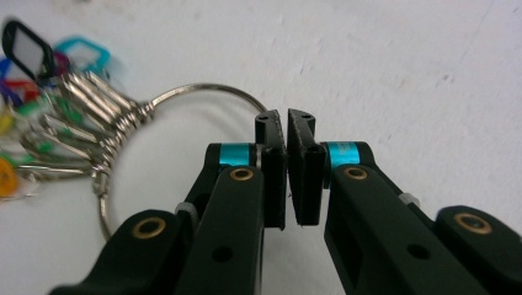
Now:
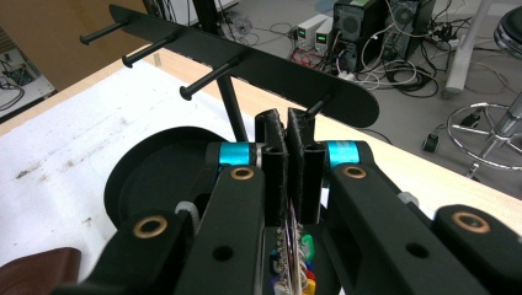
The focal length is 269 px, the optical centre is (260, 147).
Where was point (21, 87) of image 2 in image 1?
out of view
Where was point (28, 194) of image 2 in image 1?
out of view
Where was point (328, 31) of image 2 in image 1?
out of view
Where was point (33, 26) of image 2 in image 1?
out of view
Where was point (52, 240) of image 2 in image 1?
out of view
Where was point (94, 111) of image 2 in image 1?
out of view
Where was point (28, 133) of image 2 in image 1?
out of view
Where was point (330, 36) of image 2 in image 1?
out of view
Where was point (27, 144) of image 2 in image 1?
out of view
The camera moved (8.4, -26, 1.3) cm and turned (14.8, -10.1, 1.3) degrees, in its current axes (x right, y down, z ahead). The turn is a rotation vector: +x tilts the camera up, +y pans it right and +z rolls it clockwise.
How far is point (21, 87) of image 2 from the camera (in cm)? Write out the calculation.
Same point in image 1: out of view, so can't triangulate
Depth by eye: about 166.6 cm
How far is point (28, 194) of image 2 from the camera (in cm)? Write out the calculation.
Same point in image 1: out of view, so can't triangulate
Depth by eye: about 36.5 cm
